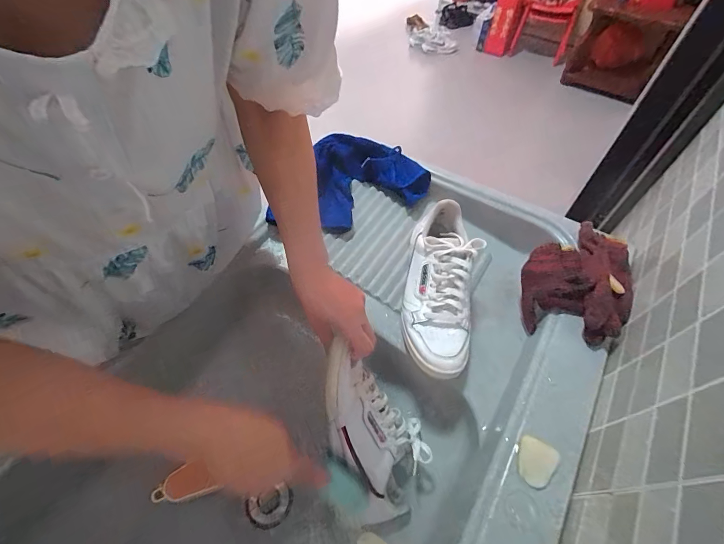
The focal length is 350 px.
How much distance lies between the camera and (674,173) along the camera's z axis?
54.9 cm

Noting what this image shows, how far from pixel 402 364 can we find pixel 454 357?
0.482 feet

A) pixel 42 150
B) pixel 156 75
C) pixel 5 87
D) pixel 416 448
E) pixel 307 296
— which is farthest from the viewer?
pixel 416 448

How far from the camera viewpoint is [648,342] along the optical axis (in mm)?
386

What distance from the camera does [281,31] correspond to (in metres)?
0.263

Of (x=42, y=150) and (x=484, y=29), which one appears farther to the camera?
(x=484, y=29)

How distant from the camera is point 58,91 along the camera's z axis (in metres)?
0.171

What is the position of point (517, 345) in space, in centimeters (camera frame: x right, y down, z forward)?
(24.3, 11.5, 55.0)

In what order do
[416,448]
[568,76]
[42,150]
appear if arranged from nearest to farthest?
[42,150]
[416,448]
[568,76]

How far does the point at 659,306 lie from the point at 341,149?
1.703 feet

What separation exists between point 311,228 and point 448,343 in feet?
0.796

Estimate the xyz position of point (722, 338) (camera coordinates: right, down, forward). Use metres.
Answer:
(0.282, 0.052, 0.276)

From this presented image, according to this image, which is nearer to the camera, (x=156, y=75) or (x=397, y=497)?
(x=156, y=75)

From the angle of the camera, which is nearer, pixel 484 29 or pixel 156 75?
pixel 156 75

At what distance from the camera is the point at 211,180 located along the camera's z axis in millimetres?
365

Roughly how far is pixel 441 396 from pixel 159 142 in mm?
497

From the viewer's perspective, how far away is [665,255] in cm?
45.1

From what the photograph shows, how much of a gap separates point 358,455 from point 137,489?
1.366 feet

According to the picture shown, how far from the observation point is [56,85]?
0.170 meters

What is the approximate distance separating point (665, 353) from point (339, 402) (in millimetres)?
347

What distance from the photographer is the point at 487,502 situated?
374 millimetres

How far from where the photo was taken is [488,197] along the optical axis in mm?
624

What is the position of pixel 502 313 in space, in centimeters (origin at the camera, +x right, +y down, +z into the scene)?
(23.4, 6.9, 58.6)
